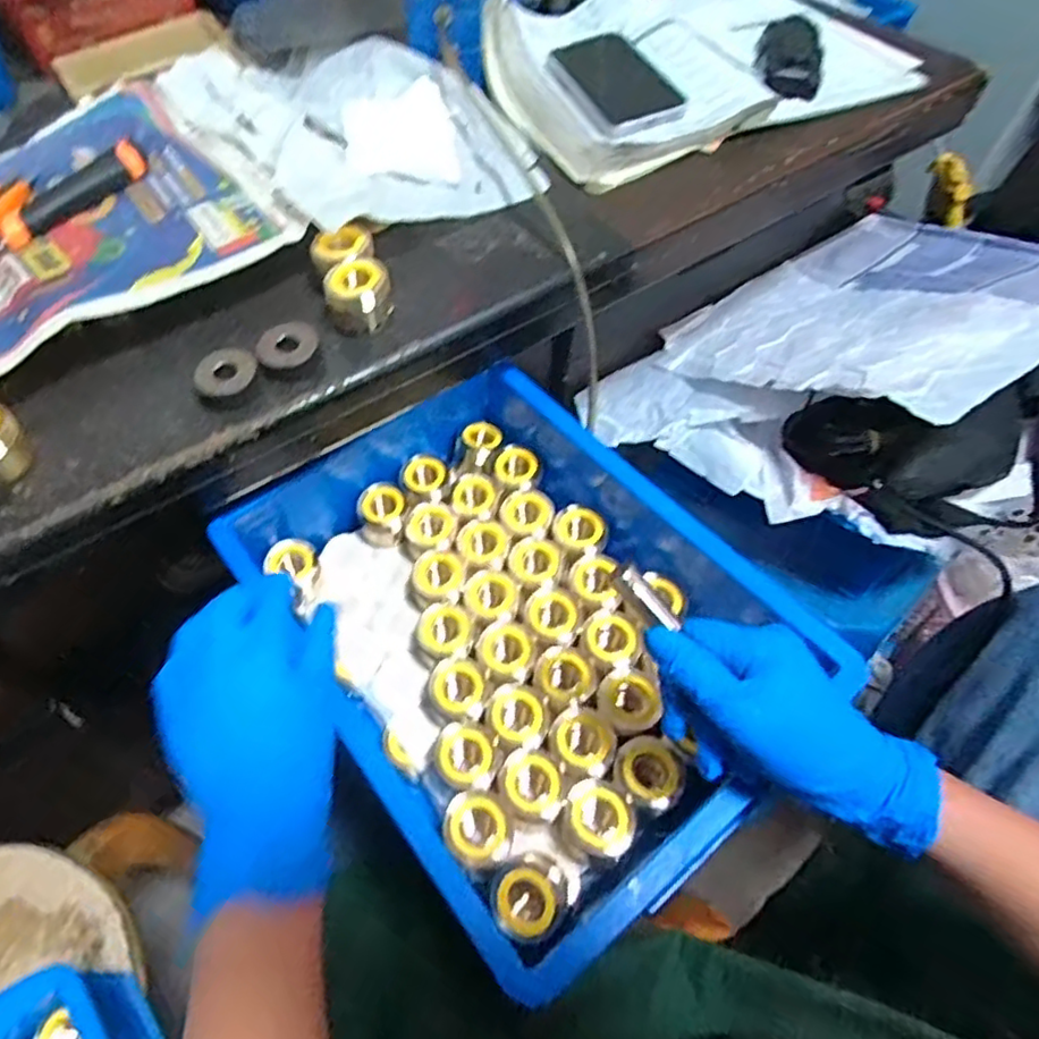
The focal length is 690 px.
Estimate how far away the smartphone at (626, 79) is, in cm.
61.4
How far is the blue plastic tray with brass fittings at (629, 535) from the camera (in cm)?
47.7
